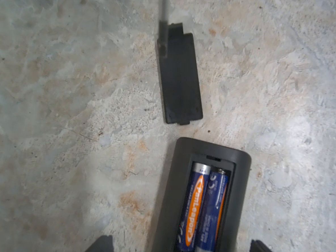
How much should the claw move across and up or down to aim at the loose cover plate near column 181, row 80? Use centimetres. 0.1 cm to the right, 6.2 cm up
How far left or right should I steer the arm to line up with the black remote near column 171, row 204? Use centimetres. 0.4 cm to the left
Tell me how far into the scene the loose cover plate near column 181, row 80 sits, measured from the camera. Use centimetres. 12.2 cm
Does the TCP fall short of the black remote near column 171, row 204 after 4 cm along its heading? no
